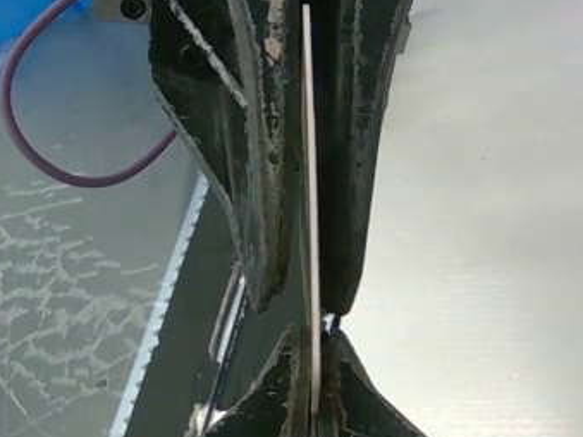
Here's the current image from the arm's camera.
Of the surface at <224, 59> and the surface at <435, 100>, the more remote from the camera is the surface at <435, 100>.
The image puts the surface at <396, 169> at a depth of 0.424 metres.
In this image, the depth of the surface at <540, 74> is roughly 0.411 metres.
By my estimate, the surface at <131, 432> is 0.403 metres from the camera.
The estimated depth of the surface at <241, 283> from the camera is 0.424 metres.
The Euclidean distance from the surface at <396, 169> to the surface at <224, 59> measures 0.283 metres.
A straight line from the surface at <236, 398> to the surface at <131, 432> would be 0.065 metres long.
